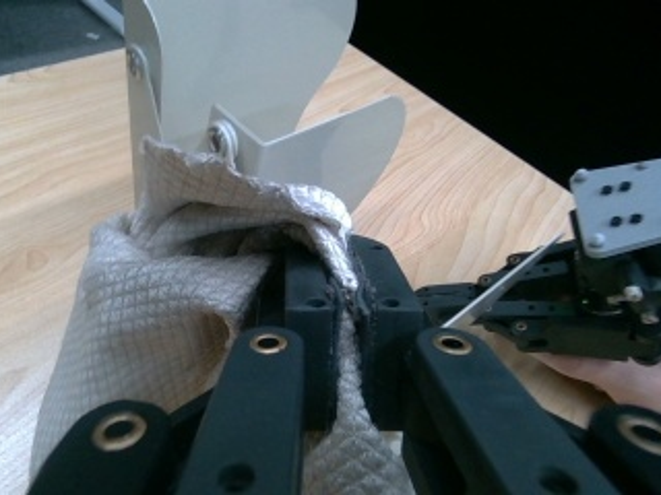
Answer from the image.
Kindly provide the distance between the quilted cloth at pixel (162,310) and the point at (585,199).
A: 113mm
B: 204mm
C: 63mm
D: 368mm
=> B
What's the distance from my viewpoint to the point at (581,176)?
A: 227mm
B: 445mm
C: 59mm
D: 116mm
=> A
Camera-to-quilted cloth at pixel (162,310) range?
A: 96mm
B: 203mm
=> A
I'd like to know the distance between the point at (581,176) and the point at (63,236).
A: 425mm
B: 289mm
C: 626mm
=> B
